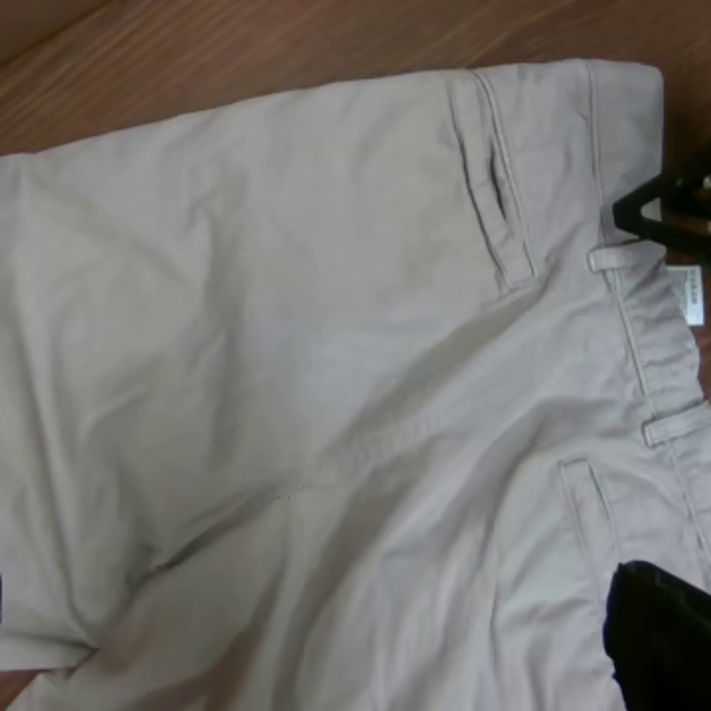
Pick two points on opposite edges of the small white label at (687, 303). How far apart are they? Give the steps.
Physical size: about 3.6 cm
Endpoints: (684, 265), (690, 324)
Size in the image = sqrt((690 - 684)^2 + (324 - 265)^2) = 59 px
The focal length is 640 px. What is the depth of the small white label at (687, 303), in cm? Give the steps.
Depth = focal length * physical size / size in the image = 640 * 3.6 / 59 = 39.1 cm
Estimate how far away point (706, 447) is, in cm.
37.8
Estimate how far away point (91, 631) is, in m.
0.366
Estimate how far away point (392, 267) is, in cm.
38.9
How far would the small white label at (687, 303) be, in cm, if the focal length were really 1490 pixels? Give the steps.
Depth = focal length * physical size / size in the image = 1490 * 3.6 / 59 = 90.9 cm
